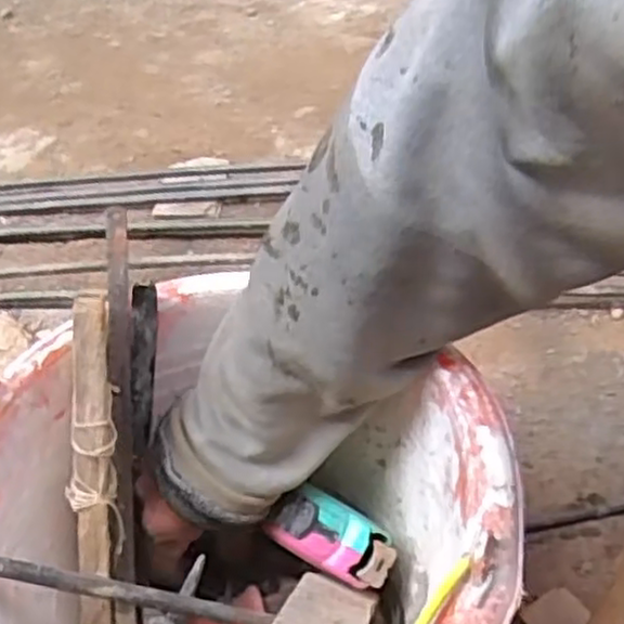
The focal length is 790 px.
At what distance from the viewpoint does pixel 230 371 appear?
429mm

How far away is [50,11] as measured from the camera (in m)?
1.125

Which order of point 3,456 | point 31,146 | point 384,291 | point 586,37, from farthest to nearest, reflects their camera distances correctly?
point 31,146
point 3,456
point 384,291
point 586,37

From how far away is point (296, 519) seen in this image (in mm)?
456

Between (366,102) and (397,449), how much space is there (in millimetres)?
212

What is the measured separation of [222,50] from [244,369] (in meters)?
0.731

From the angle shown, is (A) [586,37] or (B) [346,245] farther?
(B) [346,245]

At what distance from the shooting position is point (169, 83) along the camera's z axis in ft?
3.284

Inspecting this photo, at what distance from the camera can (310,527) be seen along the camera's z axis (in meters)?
0.455

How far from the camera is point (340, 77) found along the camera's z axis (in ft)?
3.247

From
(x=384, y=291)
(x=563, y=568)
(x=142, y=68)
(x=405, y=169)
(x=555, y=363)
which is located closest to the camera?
(x=405, y=169)

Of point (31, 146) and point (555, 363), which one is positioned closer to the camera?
point (555, 363)

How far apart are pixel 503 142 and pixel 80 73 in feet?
2.677

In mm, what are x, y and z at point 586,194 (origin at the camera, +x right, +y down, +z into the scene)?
(110, -47, 322)

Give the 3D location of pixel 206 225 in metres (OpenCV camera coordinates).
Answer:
(-0.106, -0.086, 0.790)

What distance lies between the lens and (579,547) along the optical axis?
546 millimetres

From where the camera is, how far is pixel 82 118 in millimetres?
934

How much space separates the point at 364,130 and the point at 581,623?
0.347 metres

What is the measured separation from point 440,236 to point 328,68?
71.8 centimetres

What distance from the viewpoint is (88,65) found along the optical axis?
101.3 cm

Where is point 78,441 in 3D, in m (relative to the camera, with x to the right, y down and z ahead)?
(-0.124, 0.069, 0.414)

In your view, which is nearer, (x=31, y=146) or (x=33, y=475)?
(x=33, y=475)

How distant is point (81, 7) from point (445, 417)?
967mm
